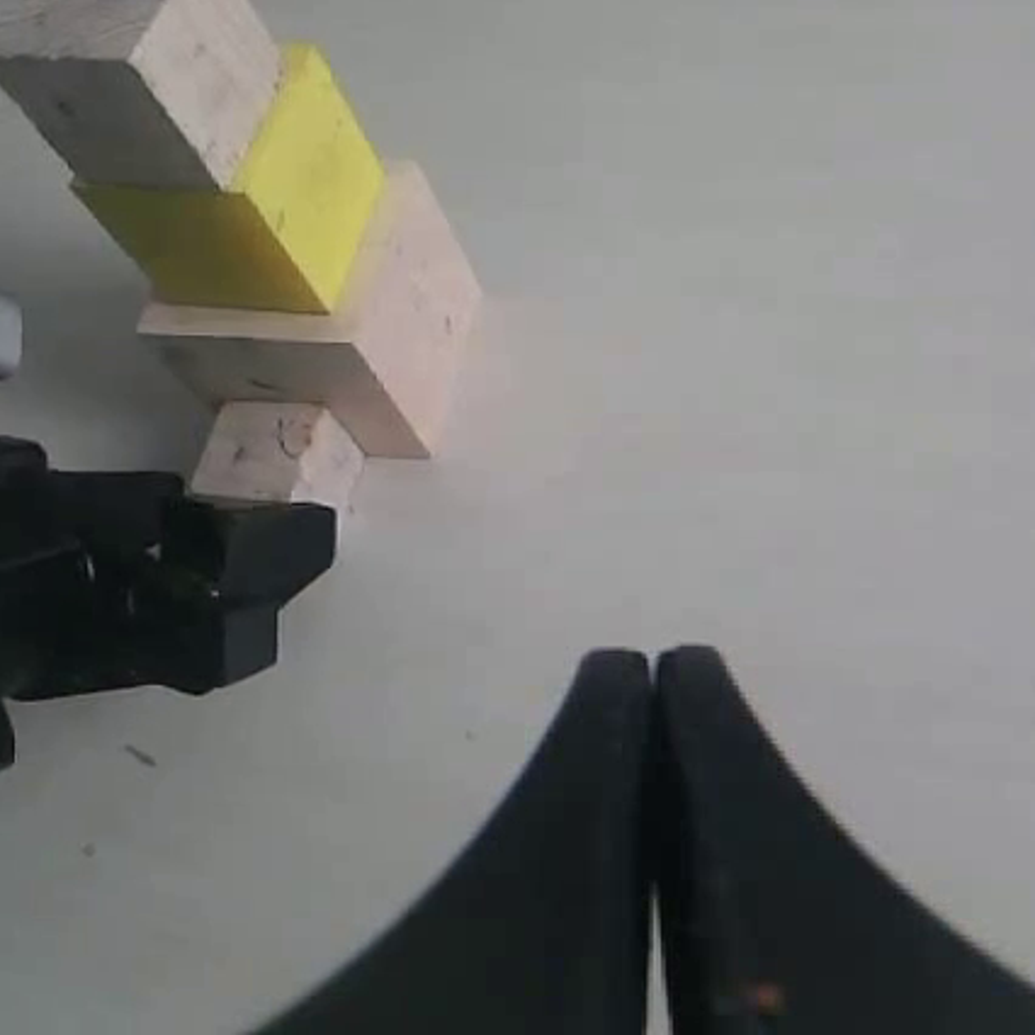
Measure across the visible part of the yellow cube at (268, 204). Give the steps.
Real size ≈ 8.2 cm
Edge pixels: (151, 279), (366, 142)
Apparent size = √((366 − 151)² + (279 − 142)²) = 255 px
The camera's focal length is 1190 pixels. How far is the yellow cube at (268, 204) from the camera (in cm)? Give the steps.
Depth = focal length × real size / apparent size = 1190 × 8.2 / 255 = 38.3 cm
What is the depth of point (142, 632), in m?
0.33
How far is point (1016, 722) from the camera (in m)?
0.36
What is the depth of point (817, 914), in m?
0.07
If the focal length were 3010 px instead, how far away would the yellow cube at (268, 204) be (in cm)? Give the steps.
Depth = focal length × real size / apparent size = 3010 × 8.2 / 255 = 96.8 cm
